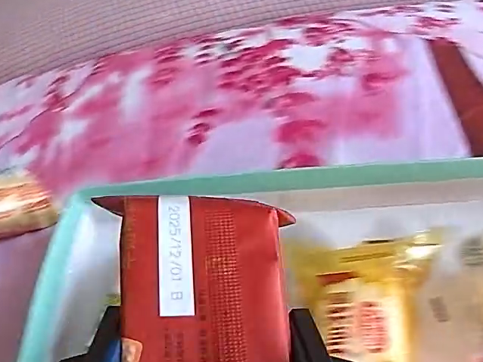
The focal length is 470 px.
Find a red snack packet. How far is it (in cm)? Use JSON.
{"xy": [204, 296], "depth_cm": 10.5}
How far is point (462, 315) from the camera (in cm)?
16.8
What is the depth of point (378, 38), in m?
0.315
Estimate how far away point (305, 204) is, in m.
0.241
